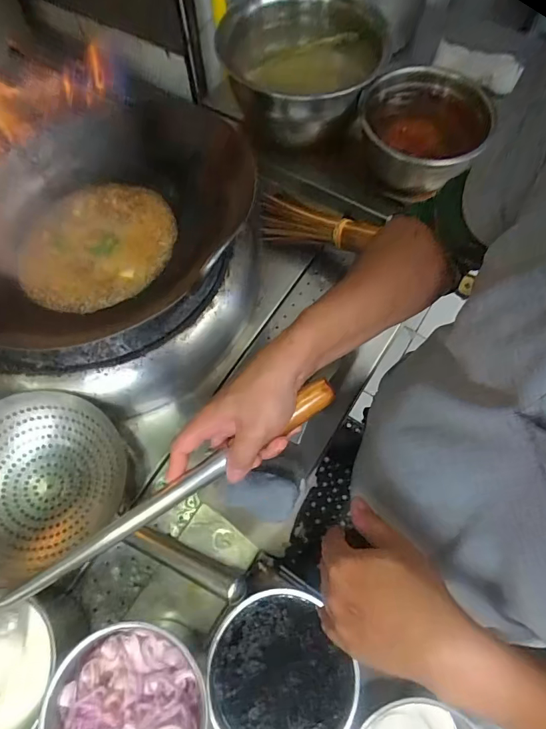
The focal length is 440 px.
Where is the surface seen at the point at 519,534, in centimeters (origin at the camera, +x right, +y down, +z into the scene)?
(15.7, 10.9, 28.5)

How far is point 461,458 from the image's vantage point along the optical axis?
331 millimetres

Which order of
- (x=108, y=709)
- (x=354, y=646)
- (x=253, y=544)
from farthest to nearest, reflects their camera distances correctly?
(x=253, y=544)
(x=108, y=709)
(x=354, y=646)

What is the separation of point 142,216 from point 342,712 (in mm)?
688

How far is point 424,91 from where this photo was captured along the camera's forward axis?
70.5 cm

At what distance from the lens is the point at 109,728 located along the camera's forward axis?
1.458ft

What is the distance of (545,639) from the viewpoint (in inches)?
11.31

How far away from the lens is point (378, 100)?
0.726 metres

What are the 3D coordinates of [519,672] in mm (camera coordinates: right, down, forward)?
(157, 196, 283)

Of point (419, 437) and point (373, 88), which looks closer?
point (419, 437)

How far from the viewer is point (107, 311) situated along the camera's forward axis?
24.84 inches

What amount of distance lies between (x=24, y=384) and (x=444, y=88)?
76.6 cm

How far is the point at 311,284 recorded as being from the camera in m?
0.768

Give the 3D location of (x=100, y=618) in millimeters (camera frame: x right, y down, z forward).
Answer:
(-229, 336, 590)

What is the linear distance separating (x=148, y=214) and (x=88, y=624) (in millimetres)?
586

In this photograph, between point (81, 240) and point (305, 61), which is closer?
point (81, 240)

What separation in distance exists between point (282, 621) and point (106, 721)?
19.8cm

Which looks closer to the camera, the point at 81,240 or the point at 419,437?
the point at 419,437

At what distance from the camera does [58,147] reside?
2.488 feet

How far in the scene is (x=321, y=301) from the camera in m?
0.415

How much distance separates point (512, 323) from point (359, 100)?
1.896 ft

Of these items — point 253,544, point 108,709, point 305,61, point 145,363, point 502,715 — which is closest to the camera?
point 502,715

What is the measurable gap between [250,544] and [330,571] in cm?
25.4
